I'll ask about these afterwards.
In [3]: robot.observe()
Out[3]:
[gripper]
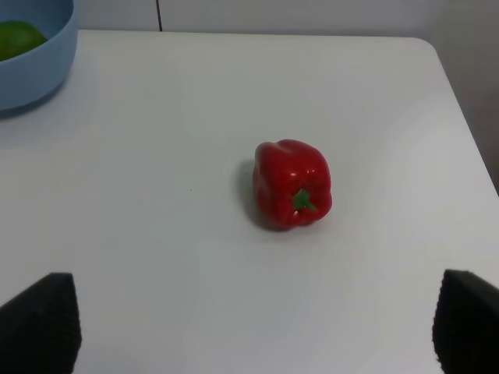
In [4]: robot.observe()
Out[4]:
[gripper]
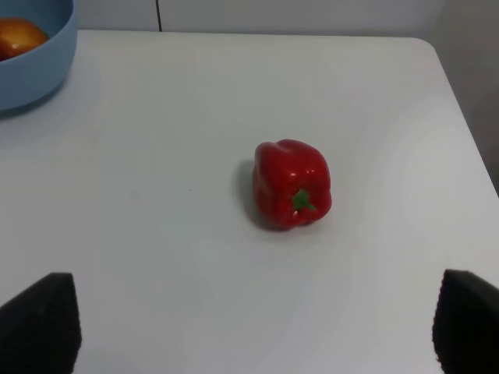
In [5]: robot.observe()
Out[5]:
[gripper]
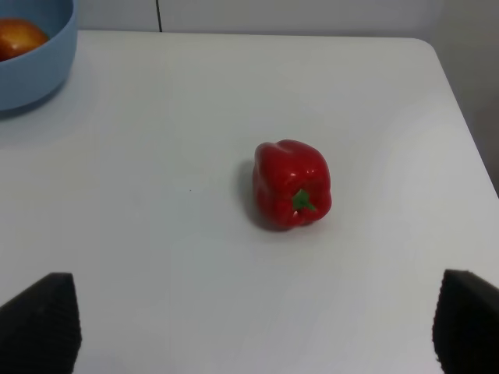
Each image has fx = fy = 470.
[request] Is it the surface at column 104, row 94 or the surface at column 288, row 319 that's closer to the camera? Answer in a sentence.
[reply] Comparing how far the surface at column 104, row 94 and the surface at column 288, row 319 are from the camera, the nearer is the surface at column 288, row 319.
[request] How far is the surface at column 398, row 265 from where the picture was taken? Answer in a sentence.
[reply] From the viewpoint of this photo, the surface at column 398, row 265 is 431 mm away.
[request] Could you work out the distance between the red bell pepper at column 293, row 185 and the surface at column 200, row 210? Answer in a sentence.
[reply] Taking depth into account, the red bell pepper at column 293, row 185 and the surface at column 200, row 210 are 102 mm apart.
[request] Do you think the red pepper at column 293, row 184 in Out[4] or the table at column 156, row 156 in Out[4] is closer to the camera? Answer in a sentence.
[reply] The nearer to the camera, of the red pepper at column 293, row 184 in Out[4] and the table at column 156, row 156 in Out[4], is the red pepper.
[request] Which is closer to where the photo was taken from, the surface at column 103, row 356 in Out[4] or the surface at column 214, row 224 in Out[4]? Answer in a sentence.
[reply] Of the surface at column 103, row 356 in Out[4] and the surface at column 214, row 224 in Out[4], the lower depth value goes to the surface at column 103, row 356 in Out[4].
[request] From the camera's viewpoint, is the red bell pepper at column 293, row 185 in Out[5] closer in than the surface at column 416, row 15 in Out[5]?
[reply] Yes
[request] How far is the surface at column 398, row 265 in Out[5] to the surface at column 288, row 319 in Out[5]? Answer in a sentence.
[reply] A string stretched from the surface at column 398, row 265 in Out[5] to the surface at column 288, row 319 in Out[5] would measure 115 mm.
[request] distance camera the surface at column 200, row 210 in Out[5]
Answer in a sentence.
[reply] The depth at the surface at column 200, row 210 in Out[5] is 466 mm.
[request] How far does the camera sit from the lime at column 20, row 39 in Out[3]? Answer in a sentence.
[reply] From the lens, the lime at column 20, row 39 in Out[3] is about 518 mm away.
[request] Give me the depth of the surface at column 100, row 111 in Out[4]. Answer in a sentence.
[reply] The camera is separated from the surface at column 100, row 111 in Out[4] by 552 mm.
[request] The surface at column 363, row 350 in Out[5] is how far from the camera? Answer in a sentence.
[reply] The surface at column 363, row 350 in Out[5] lies at roughly 381 mm from the camera.
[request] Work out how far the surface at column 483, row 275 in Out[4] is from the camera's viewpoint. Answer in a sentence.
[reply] The surface at column 483, row 275 in Out[4] is at a depth of 425 mm.
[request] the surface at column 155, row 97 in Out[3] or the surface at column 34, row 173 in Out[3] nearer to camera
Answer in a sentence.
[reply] Of the two, the surface at column 155, row 97 in Out[3] and the surface at column 34, row 173 in Out[3], the one nearest the camera is the surface at column 34, row 173 in Out[3].
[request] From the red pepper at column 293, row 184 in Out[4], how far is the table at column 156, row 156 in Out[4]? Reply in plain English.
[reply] Straight-line distance, the red pepper at column 293, row 184 in Out[4] to the table at column 156, row 156 in Out[4]: 169 mm.
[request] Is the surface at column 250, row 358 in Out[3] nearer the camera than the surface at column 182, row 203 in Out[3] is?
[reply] Yes
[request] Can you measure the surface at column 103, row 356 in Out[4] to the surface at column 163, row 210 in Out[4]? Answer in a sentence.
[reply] The distance from the surface at column 103, row 356 in Out[4] to the surface at column 163, row 210 in Out[4] is 147 mm.
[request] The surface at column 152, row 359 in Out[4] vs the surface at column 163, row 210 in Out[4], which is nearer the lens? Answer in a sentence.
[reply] Looking at the surface at column 152, row 359 in Out[4] and the surface at column 163, row 210 in Out[4], what sits nearer the lens is the surface at column 152, row 359 in Out[4].
